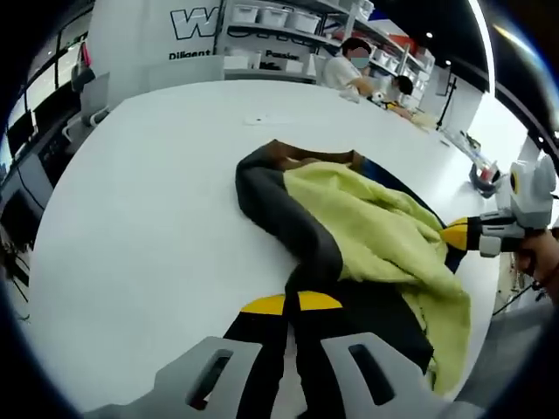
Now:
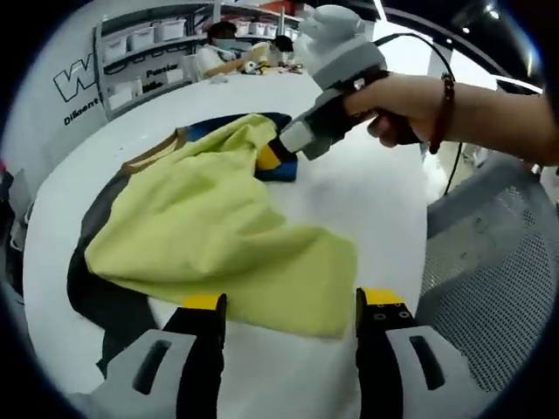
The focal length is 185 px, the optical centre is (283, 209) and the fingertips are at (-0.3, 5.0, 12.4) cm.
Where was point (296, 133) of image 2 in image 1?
[491, 243]
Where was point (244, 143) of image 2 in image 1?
[428, 219]
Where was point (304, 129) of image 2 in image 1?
[498, 245]
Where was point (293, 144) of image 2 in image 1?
[485, 248]
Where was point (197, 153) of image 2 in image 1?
[394, 206]
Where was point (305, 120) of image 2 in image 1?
[502, 239]
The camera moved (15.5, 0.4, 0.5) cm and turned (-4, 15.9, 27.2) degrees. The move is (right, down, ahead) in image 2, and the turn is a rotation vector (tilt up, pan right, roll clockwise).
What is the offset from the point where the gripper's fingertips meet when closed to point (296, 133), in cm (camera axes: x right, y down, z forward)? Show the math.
Same point in image 1: (491, 243)
Lens distortion: too large to triangulate
Depth by eye ~ 16.0 cm
Right of the camera ~ 1.2 cm
Down from the camera ~ -7.0 cm
Offset = (right, down, depth) - fingertips = (1.2, -7.0, 16.0) - (-0.3, 5.0, 12.4) = (1.5, -12.0, 3.6) cm
Between the fingers? no
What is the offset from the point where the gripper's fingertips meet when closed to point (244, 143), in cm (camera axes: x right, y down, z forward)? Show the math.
Same point in image 1: (428, 219)
Lens distortion: too large to triangulate
Depth by eye ~ 23.9 cm
Right of the camera ~ -5.4 cm
Down from the camera ~ -9.0 cm
Offset = (right, down, depth) - fingertips = (-5.4, -9.0, 23.9) - (-0.3, 5.0, 12.4) = (-5.1, -14.0, 11.5) cm
Between the fingers? no
